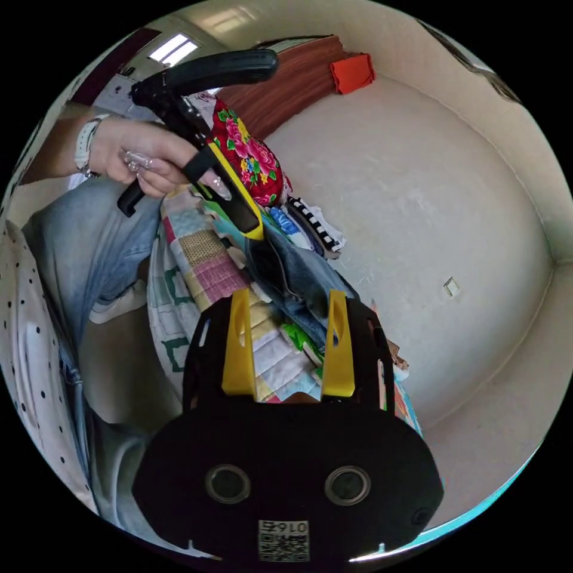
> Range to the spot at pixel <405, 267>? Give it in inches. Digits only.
46.4
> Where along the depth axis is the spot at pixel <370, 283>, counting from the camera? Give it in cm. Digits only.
129.2
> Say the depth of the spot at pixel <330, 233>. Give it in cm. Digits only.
104.8
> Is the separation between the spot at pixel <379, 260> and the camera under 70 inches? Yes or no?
yes
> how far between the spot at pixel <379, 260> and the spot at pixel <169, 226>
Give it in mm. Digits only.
1390
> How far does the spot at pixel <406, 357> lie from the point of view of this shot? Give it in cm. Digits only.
121.2
